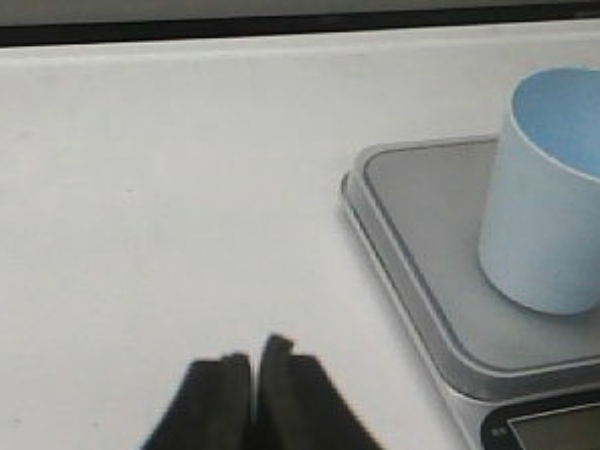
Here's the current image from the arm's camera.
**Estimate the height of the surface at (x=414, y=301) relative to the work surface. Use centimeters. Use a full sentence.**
The surface at (x=414, y=301) is 3.0 cm above the work surface.

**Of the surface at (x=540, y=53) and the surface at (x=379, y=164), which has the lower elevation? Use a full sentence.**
Of the surface at (x=540, y=53) and the surface at (x=379, y=164), the surface at (x=540, y=53) is lower.

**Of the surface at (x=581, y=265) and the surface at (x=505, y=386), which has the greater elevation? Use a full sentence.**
Of the surface at (x=581, y=265) and the surface at (x=505, y=386), the surface at (x=581, y=265) is higher.

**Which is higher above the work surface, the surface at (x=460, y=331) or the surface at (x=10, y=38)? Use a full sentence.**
The one that's higher is the surface at (x=460, y=331).

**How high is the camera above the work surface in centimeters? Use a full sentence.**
The lens's height over the work surface is 33.1 cm.

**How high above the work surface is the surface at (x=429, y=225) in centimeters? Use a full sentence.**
The surface at (x=429, y=225) is 3.8 cm above the work surface.

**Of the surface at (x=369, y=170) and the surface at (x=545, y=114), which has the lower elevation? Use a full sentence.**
Of the surface at (x=369, y=170) and the surface at (x=545, y=114), the surface at (x=369, y=170) is lower.

